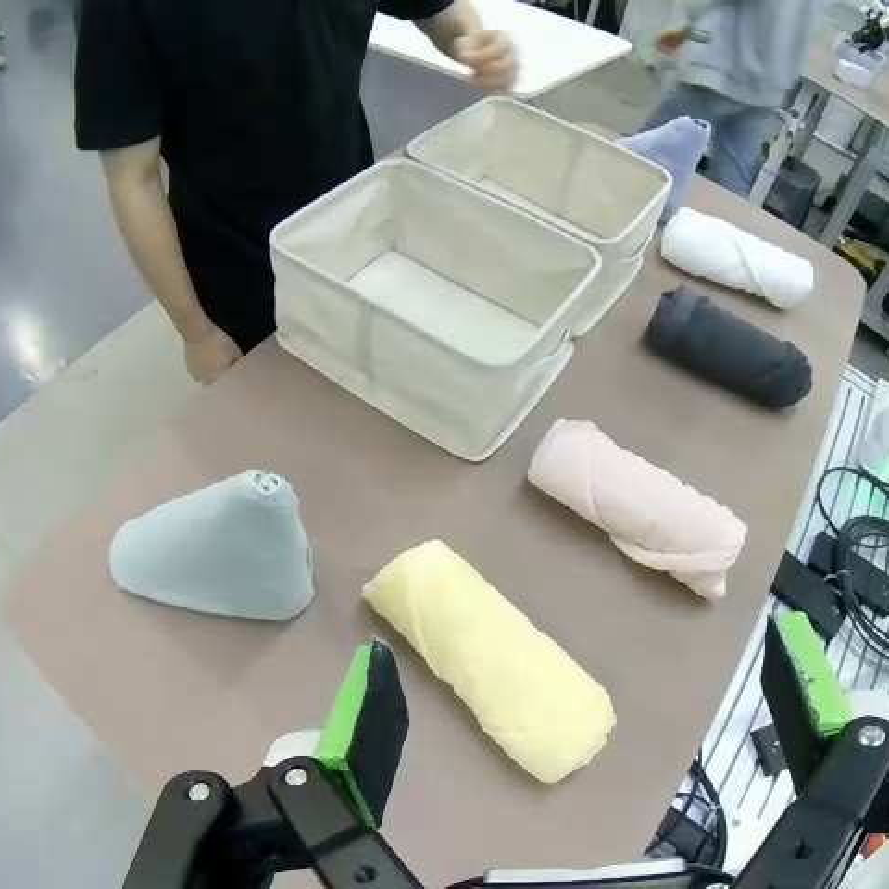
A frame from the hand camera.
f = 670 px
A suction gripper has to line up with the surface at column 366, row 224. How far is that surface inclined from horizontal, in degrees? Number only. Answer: 87
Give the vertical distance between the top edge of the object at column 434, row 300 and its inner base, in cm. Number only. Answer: 13.8
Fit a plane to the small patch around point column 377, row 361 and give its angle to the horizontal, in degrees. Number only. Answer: 89
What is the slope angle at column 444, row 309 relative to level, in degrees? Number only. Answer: 1
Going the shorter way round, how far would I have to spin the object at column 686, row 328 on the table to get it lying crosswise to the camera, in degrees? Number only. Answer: 28
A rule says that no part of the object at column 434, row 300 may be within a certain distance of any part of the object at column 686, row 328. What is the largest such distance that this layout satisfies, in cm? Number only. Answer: 9.1
